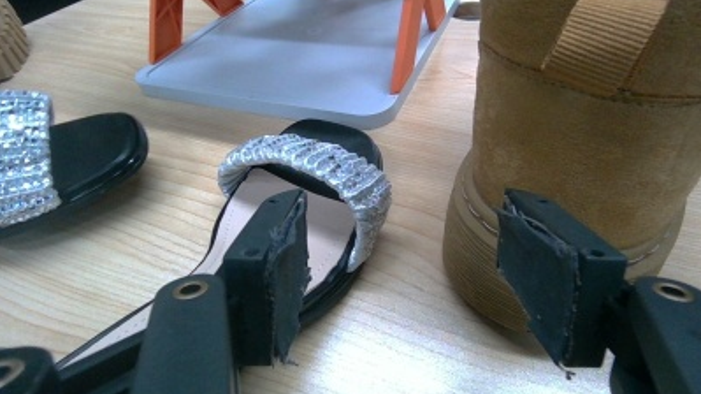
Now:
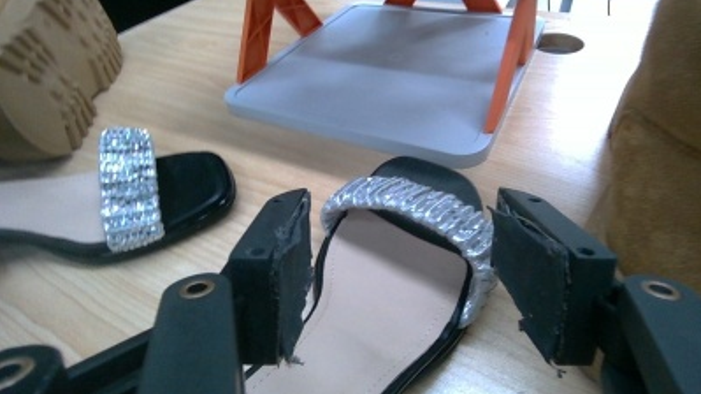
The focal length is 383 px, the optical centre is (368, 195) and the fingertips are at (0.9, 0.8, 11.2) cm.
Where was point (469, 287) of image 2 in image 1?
[355, 232]
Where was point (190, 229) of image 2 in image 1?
[93, 195]
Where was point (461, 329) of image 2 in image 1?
[349, 273]
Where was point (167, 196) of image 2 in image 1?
[65, 161]
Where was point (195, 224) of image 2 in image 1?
[99, 189]
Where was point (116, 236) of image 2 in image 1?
out of view
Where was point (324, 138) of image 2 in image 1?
[236, 111]
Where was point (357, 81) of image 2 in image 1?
[273, 55]
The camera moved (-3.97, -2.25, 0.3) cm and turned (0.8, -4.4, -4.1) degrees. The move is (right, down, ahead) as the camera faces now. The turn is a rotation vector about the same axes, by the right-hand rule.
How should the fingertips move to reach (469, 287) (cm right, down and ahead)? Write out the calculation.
Match in image 1: (355, 232)
Lens distortion: small
Without the rotation = (355, 232) rotated by (-0.8, 4.4, 4.1) degrees = (382, 237)
Shift in x = 382 − 469 = -87 px
Pixels from centre = 382 − 368 = 14 px
Depth = (focal length × move right − pixels from centre × move ahead) ÷ shift = (383 × (-3.97) − 14 × 0.3) ÷ (-87) = (-1520.51 − 4.2) ÷ (-87) = -1524.71 ÷ (-87) = 17.5 cm
Right of the camera = (x − centre x) × depth ÷ focal length = (469 − 368) × 17.5 ÷ 383 = 4.6 cm
Down from the camera = (y − centre y) × depth ÷ focal length = (287 − 195) × 17.5 ÷ 383 = 4.2 cm
From the fingertips = (right, down, depth) − fingertips = (4.6, 4.2, 17.5) − (0.9, 0.8, 11.2) = (3.7, 3.4, 6.3) cm
If I closed now, would that point be between the fingertips? no
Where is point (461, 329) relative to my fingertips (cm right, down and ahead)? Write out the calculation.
Match in image 1: (349, 273)
Lens distortion: small
Without the rotation = (349, 273) rotated by (-0.8, 4.4, 4.1) degrees = (373, 278)
Shift in x = 373 − 461 = -88 px
Pixels from centre = 373 − 368 = 5 px
Depth = (focal length × move right − pixels from centre × move ahead) ÷ shift = (383 × (-3.97) − 5 × 0.3) ÷ (-88) = (-1520.51 − 1.5) ÷ (-88) = -1522.01 ÷ (-88) = 17.3 cm
Right of the camera = (x − centre x) × depth ÷ focal length = (461 − 368) × 17.3 ÷ 383 = 4.2 cm
Down from the camera = (y − centre y) × depth ÷ focal length = (329 − 195) × 17.3 ÷ 383 = 6.1 cm
From the fingertips = (right, down, depth) − fingertips = (4.2, 6.1, 17.3) − (0.9, 0.8, 11.2) = (3.3, 5.3, 6.1) cm
If I closed now, would that point be between the fingertips? no
